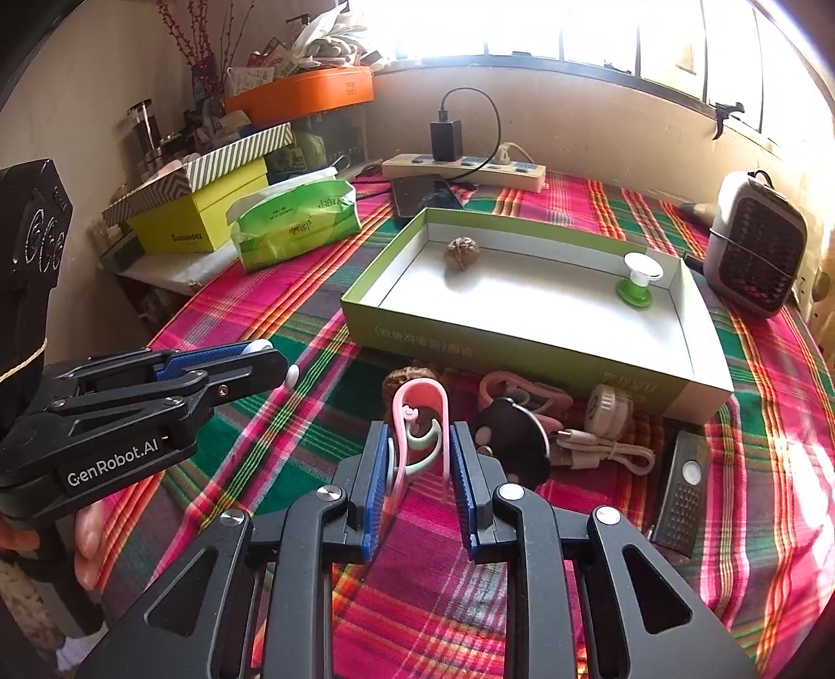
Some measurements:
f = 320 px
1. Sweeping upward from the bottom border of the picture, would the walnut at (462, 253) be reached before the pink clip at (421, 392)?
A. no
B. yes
A
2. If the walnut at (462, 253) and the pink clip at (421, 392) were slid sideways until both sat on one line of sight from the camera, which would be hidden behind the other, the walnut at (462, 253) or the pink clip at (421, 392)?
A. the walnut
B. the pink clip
A
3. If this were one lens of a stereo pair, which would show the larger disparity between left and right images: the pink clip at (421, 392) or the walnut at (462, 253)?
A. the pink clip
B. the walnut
A
